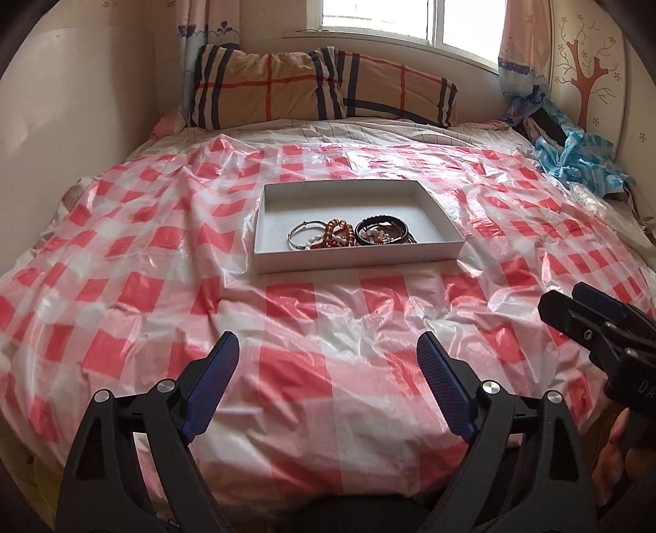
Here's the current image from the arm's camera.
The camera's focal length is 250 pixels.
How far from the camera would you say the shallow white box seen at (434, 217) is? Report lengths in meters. 0.404 m
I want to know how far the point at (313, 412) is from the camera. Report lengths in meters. 0.160 m
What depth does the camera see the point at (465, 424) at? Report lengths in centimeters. 6.1 cm
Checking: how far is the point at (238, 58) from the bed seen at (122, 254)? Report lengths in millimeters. 902 mm
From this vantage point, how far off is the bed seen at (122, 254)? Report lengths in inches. 12.5 in
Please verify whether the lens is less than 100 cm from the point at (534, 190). yes
